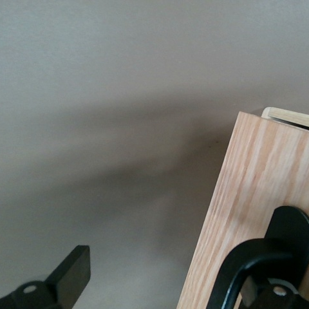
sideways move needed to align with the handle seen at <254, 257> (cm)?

Right 5.1 cm.

